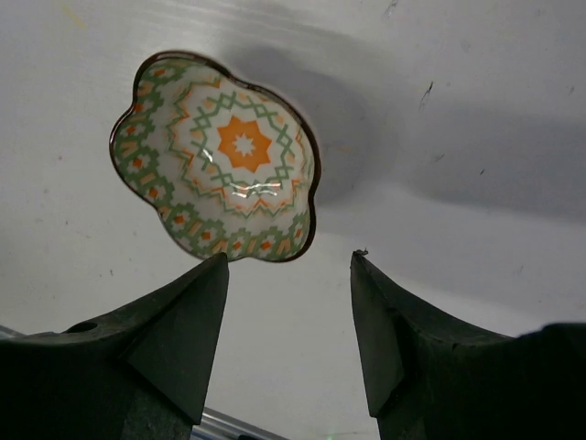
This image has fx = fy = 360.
Operator: How far is it, along the gripper's heading, from the fingertips to the scalloped patterned bowl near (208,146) in metres? Answer in JSON.
Robot: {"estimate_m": 0.066}
Operator: On which side, left or right, of the fingers is the scalloped patterned bowl? Answer in JSON.
Robot: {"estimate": "left"}
